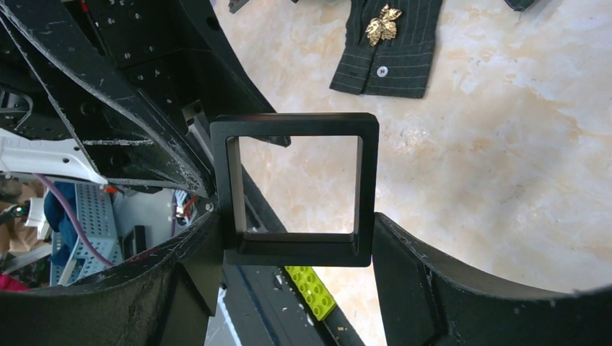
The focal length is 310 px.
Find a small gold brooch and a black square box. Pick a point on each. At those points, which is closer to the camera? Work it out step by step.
Small gold brooch: pixel (381, 29), depth ≈ 33.4 cm
Black square box: pixel (262, 249), depth ≈ 14.8 cm
Comparison: 14.8 < 33.4
Closer to the camera: black square box
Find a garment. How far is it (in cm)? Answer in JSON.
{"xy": [385, 68], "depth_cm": 32.4}
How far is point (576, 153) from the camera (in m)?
0.22
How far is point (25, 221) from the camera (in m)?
1.17
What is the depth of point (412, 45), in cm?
30.7
